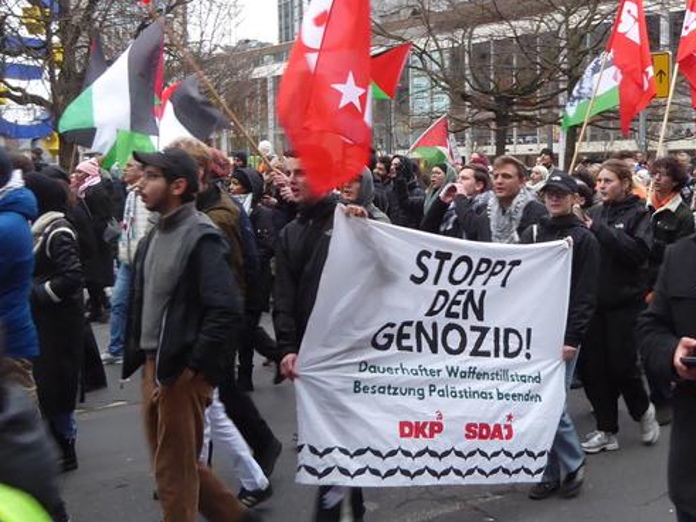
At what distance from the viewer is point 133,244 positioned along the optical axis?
7950 millimetres

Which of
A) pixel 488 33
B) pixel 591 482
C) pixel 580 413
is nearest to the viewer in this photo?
pixel 591 482

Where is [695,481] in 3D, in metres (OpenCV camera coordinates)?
(1.09, 0.69, 2.96)

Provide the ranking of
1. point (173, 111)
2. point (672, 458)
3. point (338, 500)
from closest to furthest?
1. point (672, 458)
2. point (338, 500)
3. point (173, 111)

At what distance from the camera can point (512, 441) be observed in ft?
16.0

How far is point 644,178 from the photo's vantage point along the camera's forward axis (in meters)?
12.3

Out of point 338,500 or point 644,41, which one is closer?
point 338,500

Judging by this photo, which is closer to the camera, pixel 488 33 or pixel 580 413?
pixel 580 413

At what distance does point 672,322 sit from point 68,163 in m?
19.6

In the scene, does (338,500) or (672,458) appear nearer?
(672,458)

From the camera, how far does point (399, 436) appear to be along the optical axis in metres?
4.72

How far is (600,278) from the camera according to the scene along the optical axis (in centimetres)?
628

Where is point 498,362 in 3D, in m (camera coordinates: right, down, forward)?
(0.77, 0.52, 4.90)

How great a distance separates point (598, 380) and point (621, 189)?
1326 mm

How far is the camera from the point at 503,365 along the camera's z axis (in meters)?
4.91

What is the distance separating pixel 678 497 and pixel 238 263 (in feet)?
9.98

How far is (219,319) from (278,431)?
300 centimetres

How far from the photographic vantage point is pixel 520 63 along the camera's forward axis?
95.2 feet

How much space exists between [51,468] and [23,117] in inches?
925

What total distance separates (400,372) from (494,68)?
24493mm

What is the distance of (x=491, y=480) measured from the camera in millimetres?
4835

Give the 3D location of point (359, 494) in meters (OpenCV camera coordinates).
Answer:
(0.06, 1.17, 4.86)

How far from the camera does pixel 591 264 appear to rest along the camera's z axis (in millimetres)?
5437
